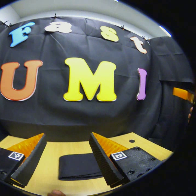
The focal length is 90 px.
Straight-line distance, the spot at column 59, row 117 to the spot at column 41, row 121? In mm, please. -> 115 mm
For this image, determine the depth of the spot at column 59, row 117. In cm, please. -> 44.6 cm
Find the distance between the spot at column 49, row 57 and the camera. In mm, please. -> 420 mm
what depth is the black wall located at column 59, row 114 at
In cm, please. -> 44.5 cm
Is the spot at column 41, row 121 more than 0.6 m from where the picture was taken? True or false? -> False
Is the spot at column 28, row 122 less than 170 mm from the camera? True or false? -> False
